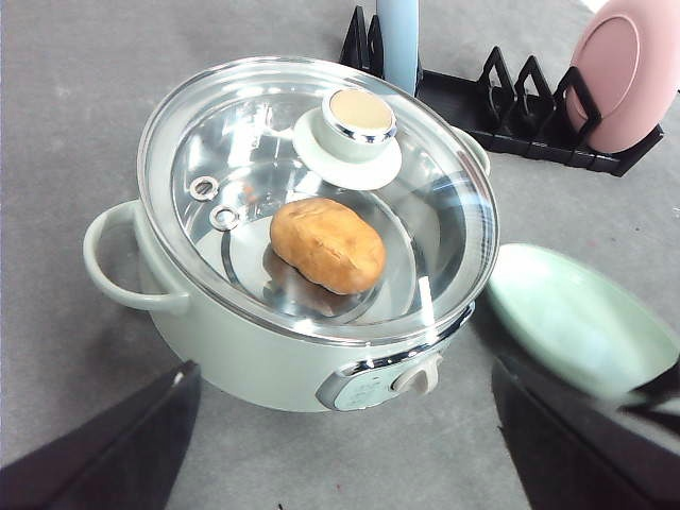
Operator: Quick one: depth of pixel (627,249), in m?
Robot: Roughly 0.598 m from the viewpoint.
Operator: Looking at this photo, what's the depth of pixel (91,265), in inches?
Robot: Close to 10.2 in.
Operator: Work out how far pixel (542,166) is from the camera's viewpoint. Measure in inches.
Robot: Looks like 25.4 in.
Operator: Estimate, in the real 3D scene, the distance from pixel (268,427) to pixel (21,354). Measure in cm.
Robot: 18.2 cm
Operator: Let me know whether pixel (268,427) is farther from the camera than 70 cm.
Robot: No
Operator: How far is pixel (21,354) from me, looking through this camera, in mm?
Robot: Somewhere near 342 mm.
